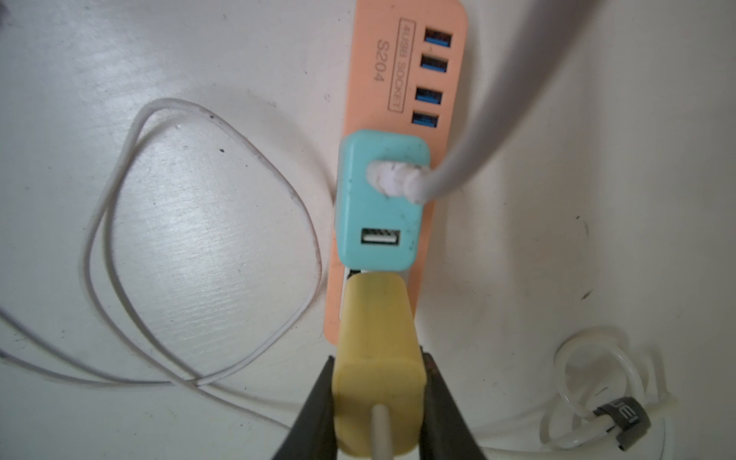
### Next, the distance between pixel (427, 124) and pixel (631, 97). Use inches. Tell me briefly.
Around 6.3 inches, point to point.

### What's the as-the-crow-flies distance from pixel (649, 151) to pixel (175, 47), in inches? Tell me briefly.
Approximately 11.6 inches.

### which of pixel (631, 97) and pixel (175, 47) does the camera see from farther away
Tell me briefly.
It's pixel (631, 97).

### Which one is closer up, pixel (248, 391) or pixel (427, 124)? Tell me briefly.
pixel (427, 124)

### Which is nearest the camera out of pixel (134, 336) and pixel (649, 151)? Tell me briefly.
Pretty sure it's pixel (134, 336).

